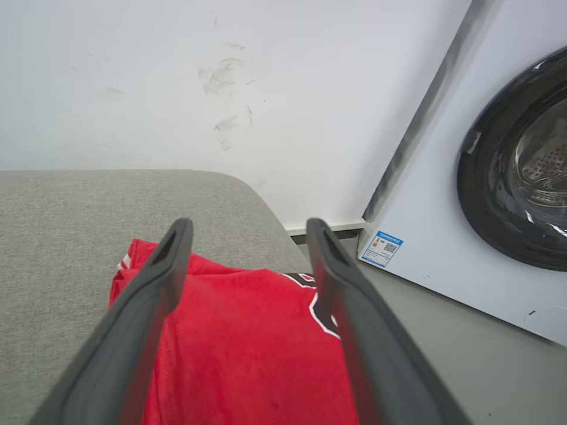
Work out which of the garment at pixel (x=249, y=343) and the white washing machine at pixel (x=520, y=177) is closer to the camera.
garment
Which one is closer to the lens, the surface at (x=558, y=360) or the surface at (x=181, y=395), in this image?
surface at (x=181, y=395)
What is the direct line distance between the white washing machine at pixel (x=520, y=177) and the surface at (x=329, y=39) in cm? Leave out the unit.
51.4
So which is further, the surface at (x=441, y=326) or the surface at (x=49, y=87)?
surface at (x=441, y=326)
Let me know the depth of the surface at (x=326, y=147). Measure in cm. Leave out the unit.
71.8
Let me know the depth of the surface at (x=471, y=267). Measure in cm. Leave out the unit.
82.6
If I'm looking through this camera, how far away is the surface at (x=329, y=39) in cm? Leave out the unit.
56.2
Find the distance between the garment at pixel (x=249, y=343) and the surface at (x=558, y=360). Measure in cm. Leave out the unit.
107.9
